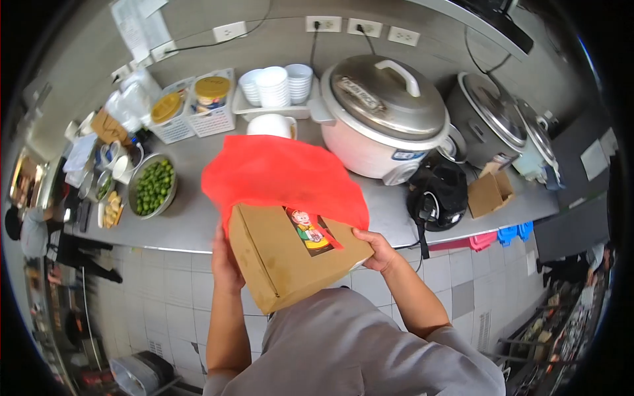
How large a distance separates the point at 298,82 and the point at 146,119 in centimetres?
65.0

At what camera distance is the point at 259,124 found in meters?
0.635

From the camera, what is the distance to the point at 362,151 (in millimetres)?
516

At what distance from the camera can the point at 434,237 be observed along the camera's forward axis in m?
0.626

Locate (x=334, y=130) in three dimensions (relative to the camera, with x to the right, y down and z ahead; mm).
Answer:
(58, -190, 522)

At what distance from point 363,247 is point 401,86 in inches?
16.36

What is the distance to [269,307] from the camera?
255 mm

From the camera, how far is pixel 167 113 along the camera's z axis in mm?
557

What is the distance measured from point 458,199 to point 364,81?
0.489 metres

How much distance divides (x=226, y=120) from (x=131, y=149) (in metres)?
0.577

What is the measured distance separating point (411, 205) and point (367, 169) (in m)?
0.199

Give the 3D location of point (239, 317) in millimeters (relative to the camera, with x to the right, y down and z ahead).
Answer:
(-153, 243, 355)

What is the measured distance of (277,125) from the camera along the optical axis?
638 mm

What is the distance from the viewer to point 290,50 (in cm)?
65.0

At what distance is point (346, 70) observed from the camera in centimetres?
46.7

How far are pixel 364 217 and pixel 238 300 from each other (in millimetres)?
327

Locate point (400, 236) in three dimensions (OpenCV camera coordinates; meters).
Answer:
(0.277, 0.112, 0.600)

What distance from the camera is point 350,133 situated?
476 millimetres
